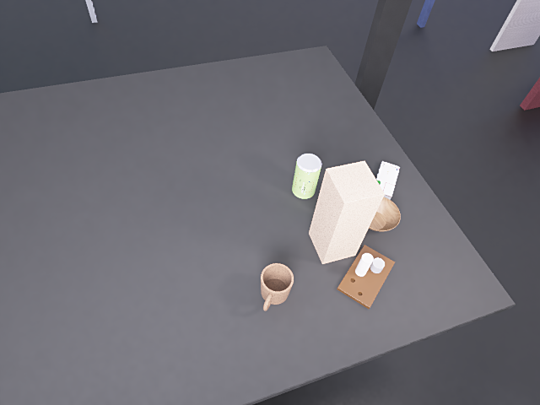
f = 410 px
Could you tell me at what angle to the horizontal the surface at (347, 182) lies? 0°.
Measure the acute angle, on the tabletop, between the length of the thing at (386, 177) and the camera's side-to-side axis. 68°.
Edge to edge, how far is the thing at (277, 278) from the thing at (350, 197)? 10.6 centimeters.
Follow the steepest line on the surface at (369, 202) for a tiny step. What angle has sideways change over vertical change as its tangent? 0°.
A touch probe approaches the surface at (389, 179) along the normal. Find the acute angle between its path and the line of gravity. 0°.
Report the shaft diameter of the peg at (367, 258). 2.7 centimeters.
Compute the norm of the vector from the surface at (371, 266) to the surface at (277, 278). 23.6 centimeters.
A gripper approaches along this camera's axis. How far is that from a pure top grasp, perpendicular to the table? 37°.
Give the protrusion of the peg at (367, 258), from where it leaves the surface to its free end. 6.8 centimeters.
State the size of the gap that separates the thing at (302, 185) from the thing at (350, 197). 10.6 centimeters.
